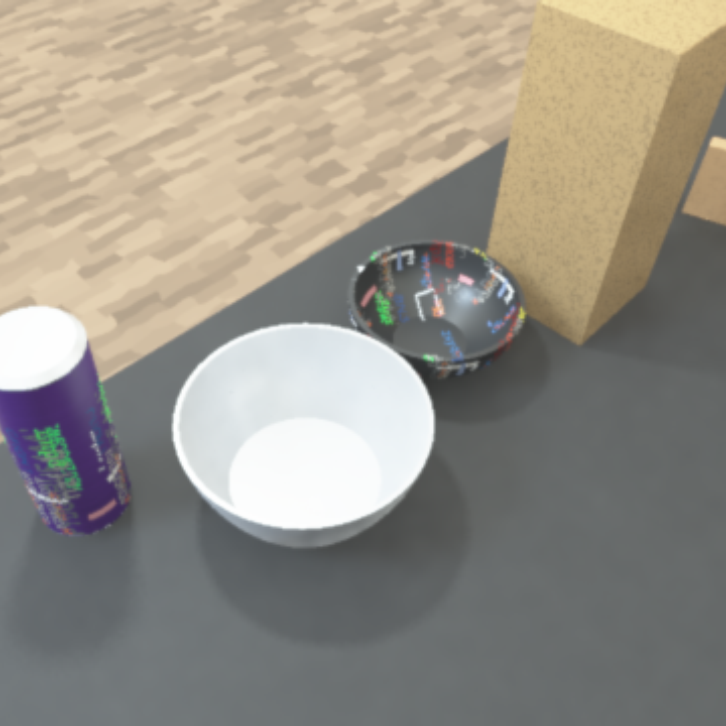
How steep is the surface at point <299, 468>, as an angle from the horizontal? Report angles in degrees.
0
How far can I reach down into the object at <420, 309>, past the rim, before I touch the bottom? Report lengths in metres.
0.043
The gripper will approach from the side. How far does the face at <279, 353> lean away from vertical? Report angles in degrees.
17
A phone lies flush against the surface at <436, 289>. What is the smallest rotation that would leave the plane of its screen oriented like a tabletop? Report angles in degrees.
44
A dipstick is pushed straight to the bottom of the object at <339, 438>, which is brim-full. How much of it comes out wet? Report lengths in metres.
0.059
